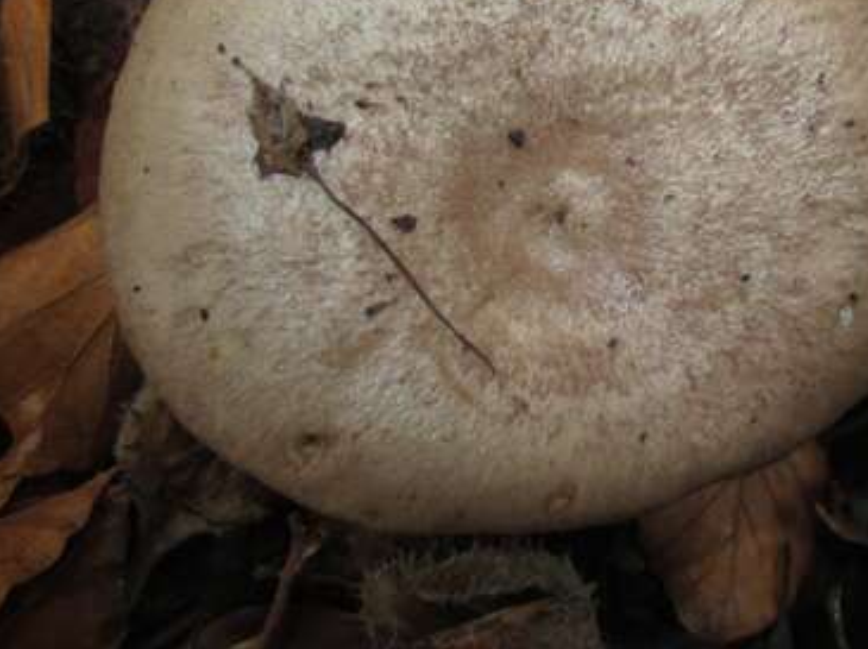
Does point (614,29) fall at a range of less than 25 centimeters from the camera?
Yes
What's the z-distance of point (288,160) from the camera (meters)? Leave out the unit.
0.162
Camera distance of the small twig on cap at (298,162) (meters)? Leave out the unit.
0.162
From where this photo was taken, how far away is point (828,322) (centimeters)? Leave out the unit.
16.8
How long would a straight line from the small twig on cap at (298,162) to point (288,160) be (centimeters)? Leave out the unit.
0.1
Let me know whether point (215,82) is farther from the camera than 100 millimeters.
Yes
